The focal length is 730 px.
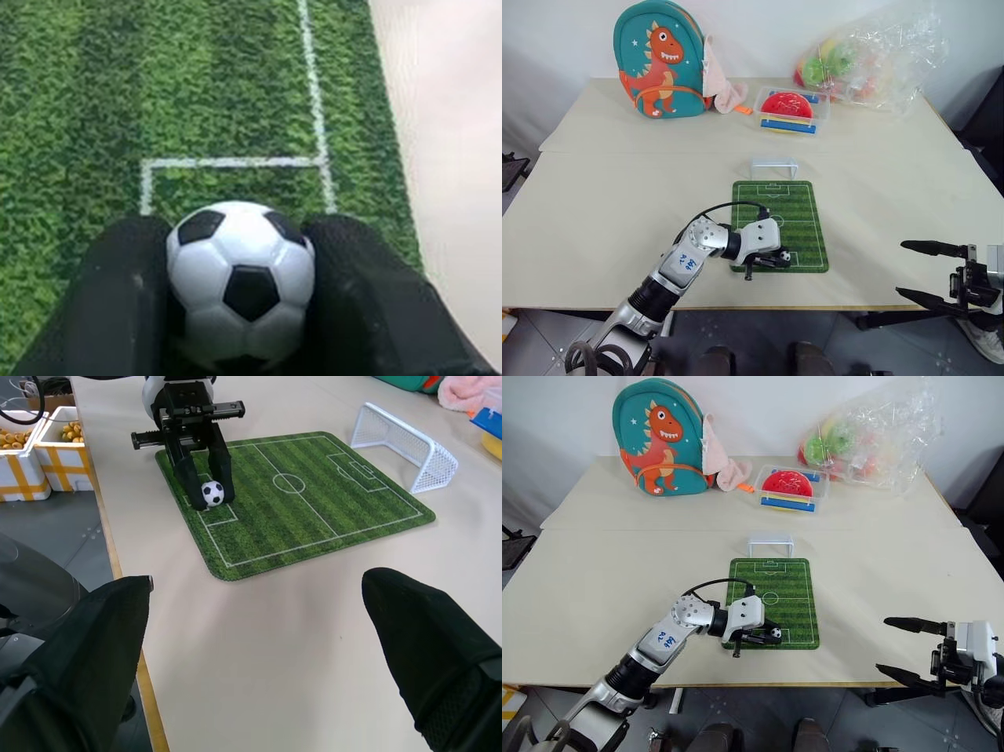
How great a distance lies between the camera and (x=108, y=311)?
2.76 inches

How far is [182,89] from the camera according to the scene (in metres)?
0.135

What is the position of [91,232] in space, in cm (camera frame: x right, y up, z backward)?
(-2.6, -0.7, -11.6)

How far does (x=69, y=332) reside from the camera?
68mm

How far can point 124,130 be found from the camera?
129mm

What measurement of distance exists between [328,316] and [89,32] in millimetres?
87

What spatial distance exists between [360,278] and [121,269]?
0.083ft

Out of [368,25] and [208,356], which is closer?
[208,356]

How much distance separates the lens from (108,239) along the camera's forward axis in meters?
0.086

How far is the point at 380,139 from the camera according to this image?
0.423 feet

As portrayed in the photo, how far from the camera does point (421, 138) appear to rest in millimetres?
130

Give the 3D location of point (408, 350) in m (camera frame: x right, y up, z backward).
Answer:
(0.014, -0.015, -0.067)

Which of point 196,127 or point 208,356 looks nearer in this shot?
point 208,356

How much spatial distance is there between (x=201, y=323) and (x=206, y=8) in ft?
0.267

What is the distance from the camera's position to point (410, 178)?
0.125 meters

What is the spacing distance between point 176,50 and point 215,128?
0.021 m

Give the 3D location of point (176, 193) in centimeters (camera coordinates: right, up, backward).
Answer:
(-1.3, -0.1, -12.1)

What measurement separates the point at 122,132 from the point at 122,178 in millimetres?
10

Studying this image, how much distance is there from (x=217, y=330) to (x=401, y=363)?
1.01 inches

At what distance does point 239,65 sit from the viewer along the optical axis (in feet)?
0.455
